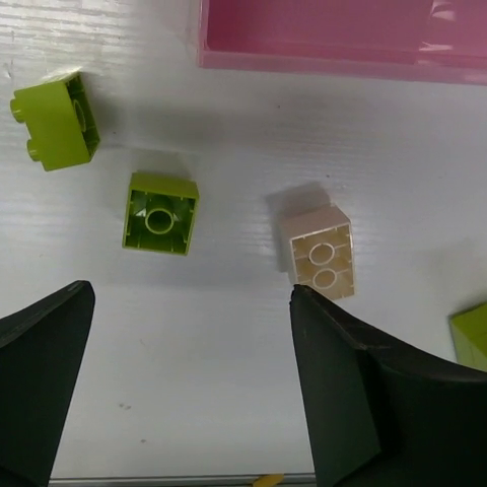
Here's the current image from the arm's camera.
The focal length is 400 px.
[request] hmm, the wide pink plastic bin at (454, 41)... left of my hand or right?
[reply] right
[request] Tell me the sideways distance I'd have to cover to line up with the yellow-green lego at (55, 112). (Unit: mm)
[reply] left by 49
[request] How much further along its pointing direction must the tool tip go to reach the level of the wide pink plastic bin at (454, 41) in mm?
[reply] 100
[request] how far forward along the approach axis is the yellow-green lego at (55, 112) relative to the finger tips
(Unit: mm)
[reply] 50
